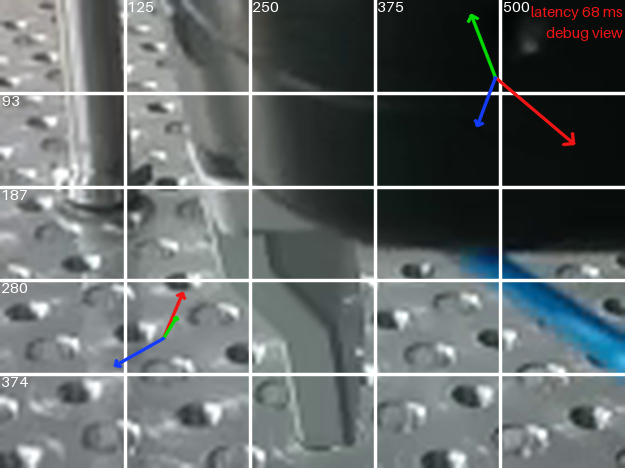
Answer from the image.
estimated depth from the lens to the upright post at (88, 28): 265mm
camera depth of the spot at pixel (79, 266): 258mm
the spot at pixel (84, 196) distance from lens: 278mm
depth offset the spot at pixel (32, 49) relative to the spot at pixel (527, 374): 138mm
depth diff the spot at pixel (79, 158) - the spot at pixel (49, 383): 58mm
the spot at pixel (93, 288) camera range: 248mm
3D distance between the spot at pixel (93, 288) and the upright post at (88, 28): 52mm
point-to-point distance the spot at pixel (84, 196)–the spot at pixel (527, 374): 103mm
